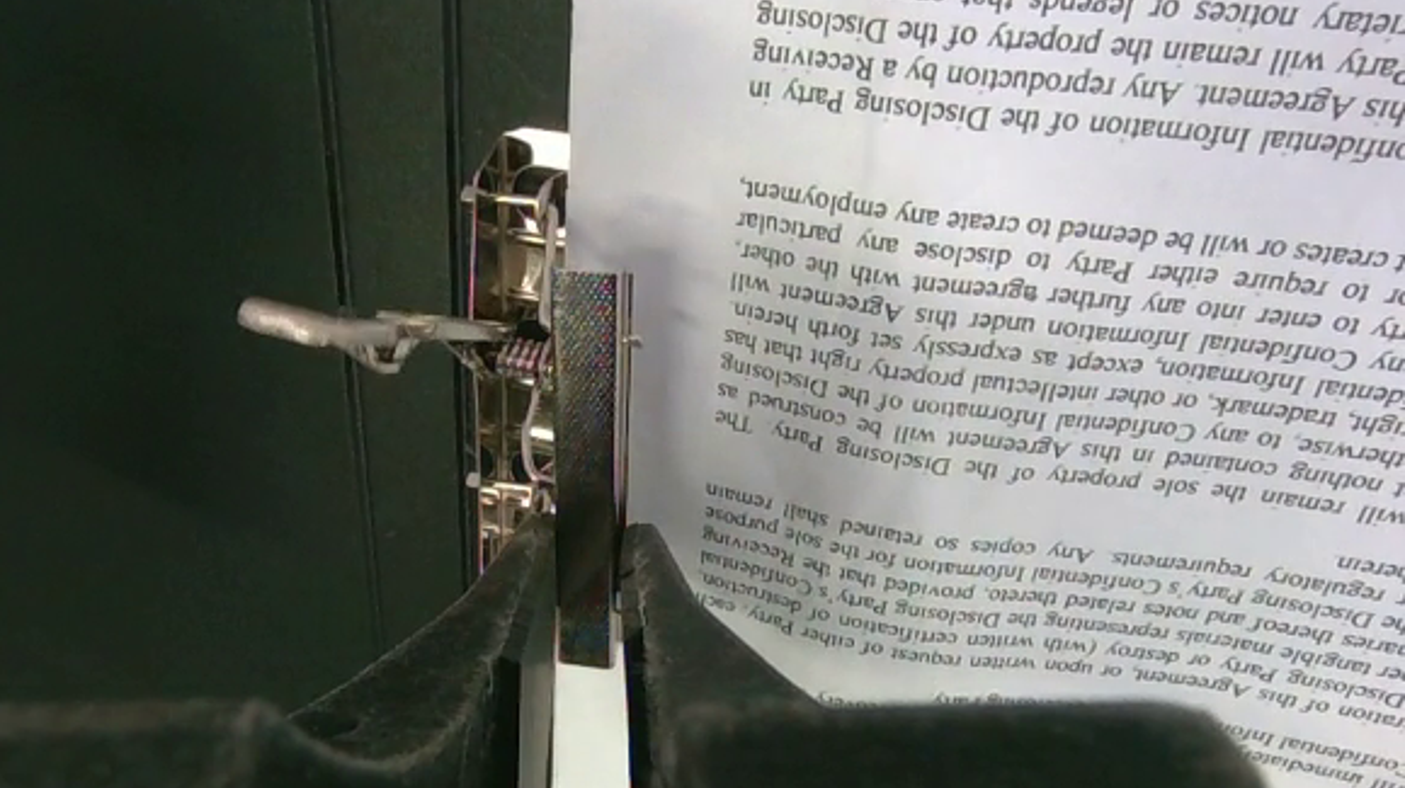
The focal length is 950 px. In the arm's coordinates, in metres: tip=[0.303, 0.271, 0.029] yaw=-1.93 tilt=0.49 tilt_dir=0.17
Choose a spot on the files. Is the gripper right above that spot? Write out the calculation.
Files: pixel (1020, 316)
Going straight down, the gripper lands at: (598, 543)
Error right in the image ≈ 0.057 m
Error up in the image ≈ 0.039 m
Image right, in the arm's axes = (cos(yaw), sin(yaw)) = (cos(-1.93), sin(-1.93)) = (-0.352, -0.936)
Image up, in the arm's axes = (-sin(yaw), cos(yaw)) = (0.936, -0.352)
Move = error right × image right + error up × image up = 0.057 × (-0.352, -0.936) + 0.039 × (0.936, -0.352) = (0.016, -0.067) m
New position = tip + move = (0.303, 0.271) + (0.016, -0.067) = (0.319, 0.204) m
Distance to move = √(0.016² + (-0.067)²) = 0.069 m
Lined up (within 0.02 m)? 0.069 ≥ 0.02, so no
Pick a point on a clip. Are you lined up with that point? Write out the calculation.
Clip: pixel (513, 350)
Going straight down, the gripper lands at: (598, 543)
Error right in the image ≈ -0.015 m
Error up in the image ≈ 0.029 m
Image right, in the arm's axes = (cos(yaw), sin(yaw)) = (cos(-1.93), sin(-1.93)) = (-0.352, -0.936)
Image up, in the arm's axes = (-sin(yaw), cos(yaw)) = (0.936, -0.352)
Move = error right × image right + error up × image up = -0.015 × (-0.352, -0.936) + 0.029 × (0.936, -0.352) = (0.032, 0.004) m
New position = tip + move = (0.303, 0.271) + (0.032, 0.004) = (0.335, 0.275) m
Distance to move = √(0.032² + 0.004²) = 0.032 m
Lined up (within 0.02 m)? 0.032 ≥ 0.02, so no
